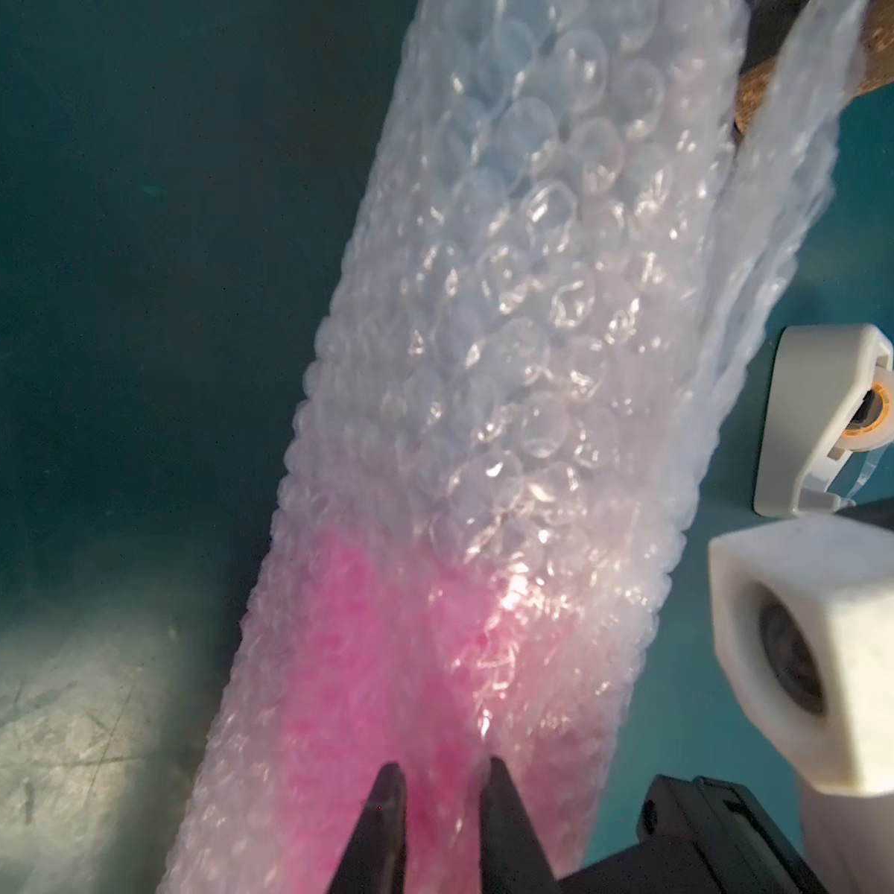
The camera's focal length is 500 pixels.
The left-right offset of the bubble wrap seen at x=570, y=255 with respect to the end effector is 2 cm right.
